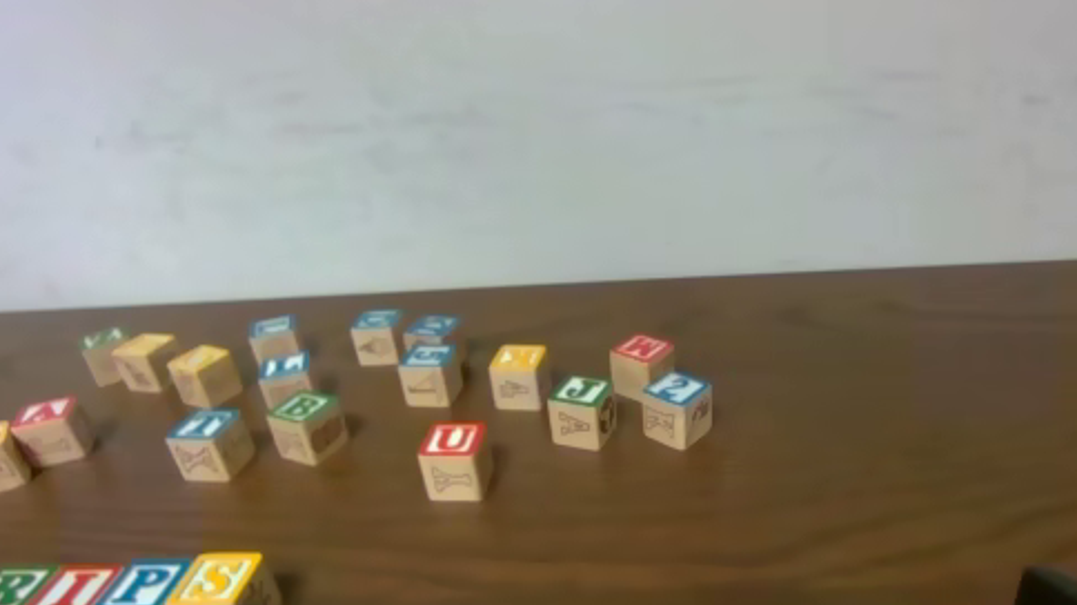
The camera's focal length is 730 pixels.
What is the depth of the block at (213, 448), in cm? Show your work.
Real span ~ 4.1 cm
Edges: (196, 415), (228, 478)
Span in the image = sqrt((228 - 196)**2 + (478 - 415)**2) = 71 px
Distance = focal length * real span / span in the image = 730 * 4.1 / 71 = 42.2 cm
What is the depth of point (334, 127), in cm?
56.5
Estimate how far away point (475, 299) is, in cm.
61.2
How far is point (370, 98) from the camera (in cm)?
55.2
